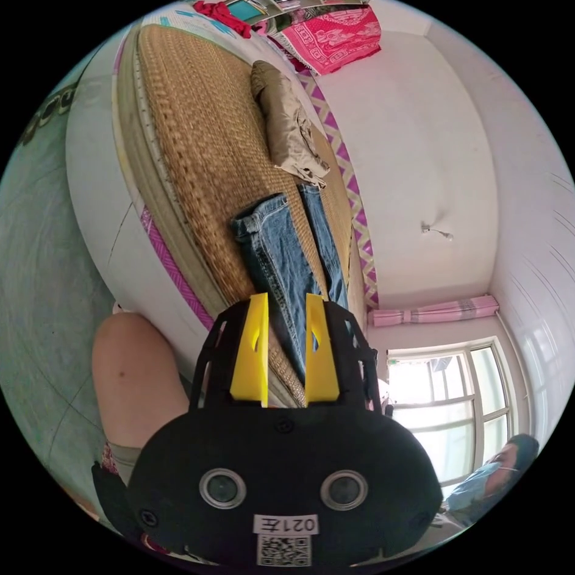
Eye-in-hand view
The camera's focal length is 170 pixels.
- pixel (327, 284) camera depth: 21 in
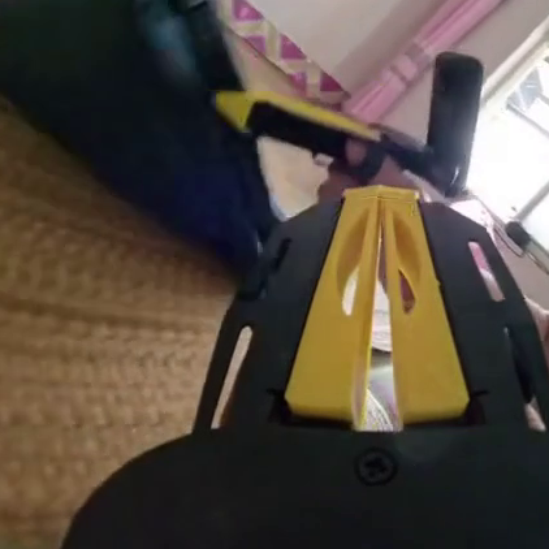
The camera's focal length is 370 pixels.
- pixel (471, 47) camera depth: 78 in
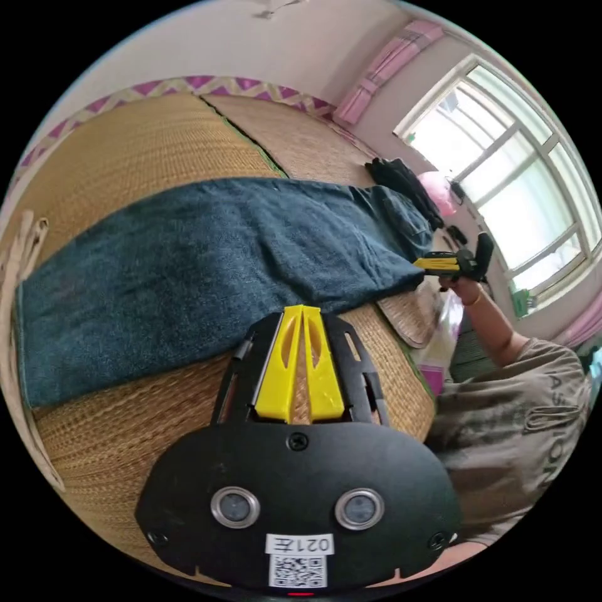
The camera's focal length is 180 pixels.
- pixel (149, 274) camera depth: 5 in
